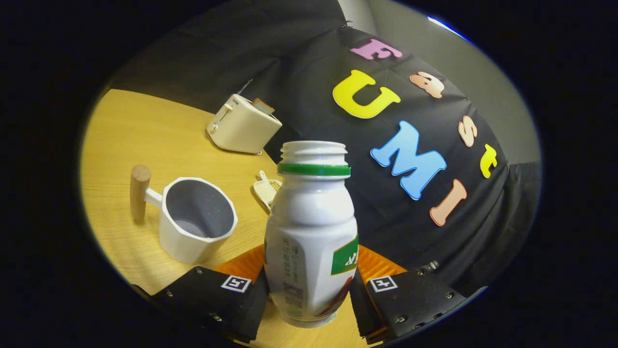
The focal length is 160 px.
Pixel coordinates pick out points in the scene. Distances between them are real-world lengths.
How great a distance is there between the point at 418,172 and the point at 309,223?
0.78 m

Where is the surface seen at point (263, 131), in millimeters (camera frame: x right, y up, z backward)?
(-169, 195, -506)

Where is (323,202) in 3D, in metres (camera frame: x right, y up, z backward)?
(0.006, -0.012, -0.076)

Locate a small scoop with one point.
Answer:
(266, 189)

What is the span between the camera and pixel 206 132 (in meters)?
0.44

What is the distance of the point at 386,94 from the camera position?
665 mm

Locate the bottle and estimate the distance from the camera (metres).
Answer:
[311, 237], 0.071 metres

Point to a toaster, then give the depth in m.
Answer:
(243, 125), 0.421 m

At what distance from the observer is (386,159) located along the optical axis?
2.260ft

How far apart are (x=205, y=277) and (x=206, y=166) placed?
1.132 feet

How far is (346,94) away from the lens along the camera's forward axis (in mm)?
716

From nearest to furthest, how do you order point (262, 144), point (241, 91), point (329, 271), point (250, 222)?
point (329, 271), point (250, 222), point (262, 144), point (241, 91)

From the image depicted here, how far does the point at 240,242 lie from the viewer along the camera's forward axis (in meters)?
0.23

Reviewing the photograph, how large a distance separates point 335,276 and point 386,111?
0.84 metres

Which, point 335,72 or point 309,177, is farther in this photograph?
point 335,72

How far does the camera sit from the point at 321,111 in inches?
29.60

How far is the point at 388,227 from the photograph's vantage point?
69.4cm

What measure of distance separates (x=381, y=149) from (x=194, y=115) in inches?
33.91

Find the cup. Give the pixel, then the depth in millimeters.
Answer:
[195,220], 164 millimeters

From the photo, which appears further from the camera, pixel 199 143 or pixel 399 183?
pixel 399 183

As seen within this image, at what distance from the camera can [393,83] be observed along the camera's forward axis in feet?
2.12
